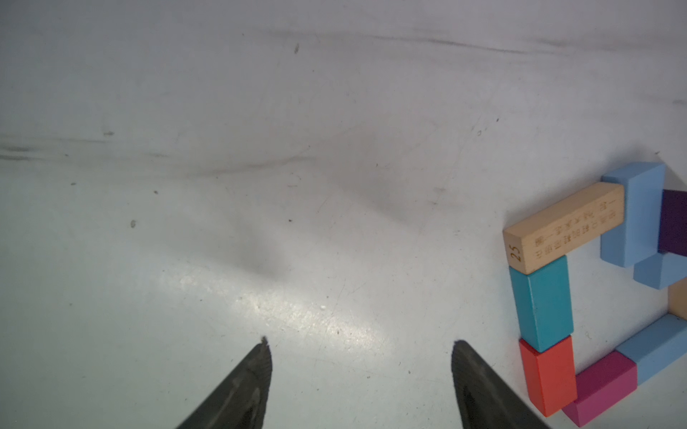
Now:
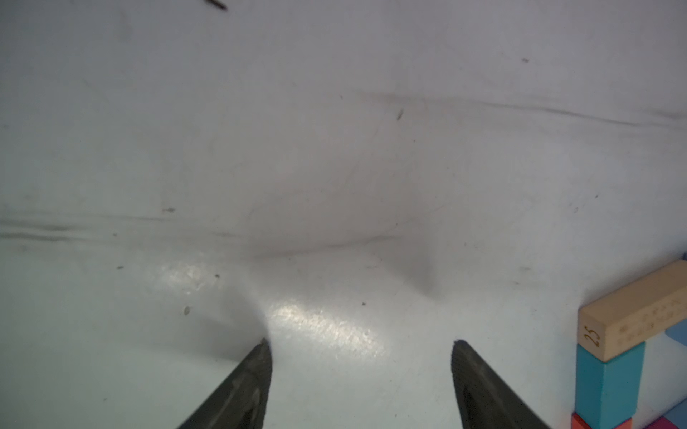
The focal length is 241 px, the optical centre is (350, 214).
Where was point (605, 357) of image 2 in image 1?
[528, 270]
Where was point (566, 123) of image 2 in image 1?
[452, 52]
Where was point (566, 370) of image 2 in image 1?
[503, 293]
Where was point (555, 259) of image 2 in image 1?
[467, 180]
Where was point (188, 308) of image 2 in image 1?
[134, 221]
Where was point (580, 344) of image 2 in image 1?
[510, 265]
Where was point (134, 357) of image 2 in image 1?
[92, 265]
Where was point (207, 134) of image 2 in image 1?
[133, 68]
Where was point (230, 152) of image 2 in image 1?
[154, 83]
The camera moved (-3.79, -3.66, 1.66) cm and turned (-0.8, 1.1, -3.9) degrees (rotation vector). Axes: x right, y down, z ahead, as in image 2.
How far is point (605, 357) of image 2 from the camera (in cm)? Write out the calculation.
In image 1: (528, 270)
Lens distortion: small, but non-square pixels can throw off triangulation
Depth ≈ 13.1 cm
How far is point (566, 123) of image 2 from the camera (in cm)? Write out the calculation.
In image 1: (452, 52)
Lens distortion: small, but non-square pixels can throw off triangulation
Depth ≈ 10.0 cm
